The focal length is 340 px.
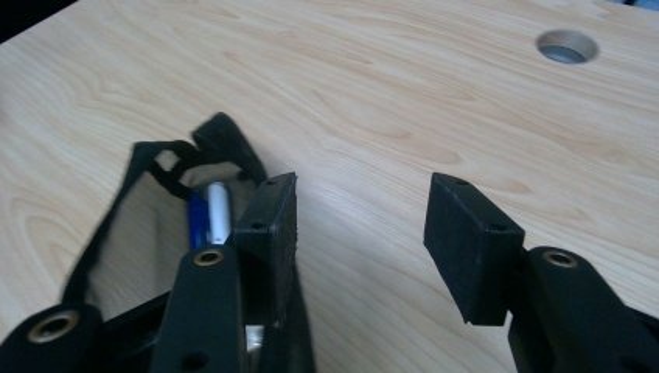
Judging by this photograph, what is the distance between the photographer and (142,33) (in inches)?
15.22

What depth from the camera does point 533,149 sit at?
24.4 cm

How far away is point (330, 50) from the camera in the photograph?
0.332 metres

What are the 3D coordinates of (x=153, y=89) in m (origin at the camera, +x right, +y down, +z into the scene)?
(-0.172, -0.096, 0.330)

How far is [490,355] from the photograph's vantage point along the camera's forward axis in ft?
0.586

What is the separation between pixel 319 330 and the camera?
19.4 centimetres

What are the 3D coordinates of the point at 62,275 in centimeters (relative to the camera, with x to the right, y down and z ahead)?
(-18.3, 6.1, 23.0)

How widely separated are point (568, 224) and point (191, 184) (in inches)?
10.23

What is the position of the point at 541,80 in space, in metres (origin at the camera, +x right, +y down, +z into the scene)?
(0.179, -0.090, 0.281)

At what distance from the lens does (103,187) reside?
269 millimetres

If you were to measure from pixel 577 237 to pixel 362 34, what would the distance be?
0.843 ft

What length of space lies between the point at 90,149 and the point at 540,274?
0.341 m

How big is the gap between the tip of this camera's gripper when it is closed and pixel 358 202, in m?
0.125

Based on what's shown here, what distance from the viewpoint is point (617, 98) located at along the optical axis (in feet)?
0.859

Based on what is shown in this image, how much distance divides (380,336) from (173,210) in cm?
16.5

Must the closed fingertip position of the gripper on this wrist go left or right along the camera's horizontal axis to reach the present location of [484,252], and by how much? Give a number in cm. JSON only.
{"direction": "right", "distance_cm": 2.5}

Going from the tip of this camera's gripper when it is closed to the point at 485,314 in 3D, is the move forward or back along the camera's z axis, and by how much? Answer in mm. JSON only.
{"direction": "back", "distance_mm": 34}

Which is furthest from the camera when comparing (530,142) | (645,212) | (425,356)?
(530,142)

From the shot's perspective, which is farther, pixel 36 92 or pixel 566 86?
pixel 36 92

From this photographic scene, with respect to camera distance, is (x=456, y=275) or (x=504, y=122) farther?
(x=504, y=122)

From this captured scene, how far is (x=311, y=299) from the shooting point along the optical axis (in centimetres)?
20.4

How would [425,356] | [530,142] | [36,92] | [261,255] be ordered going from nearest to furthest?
[261,255]
[425,356]
[530,142]
[36,92]

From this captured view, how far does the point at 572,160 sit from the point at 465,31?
0.164 metres

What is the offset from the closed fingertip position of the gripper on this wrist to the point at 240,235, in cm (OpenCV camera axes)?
(-2.8, 0.2, -3.8)

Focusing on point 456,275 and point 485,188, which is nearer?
point 456,275

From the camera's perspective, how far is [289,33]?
0.356m

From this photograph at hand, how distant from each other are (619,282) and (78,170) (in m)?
0.393
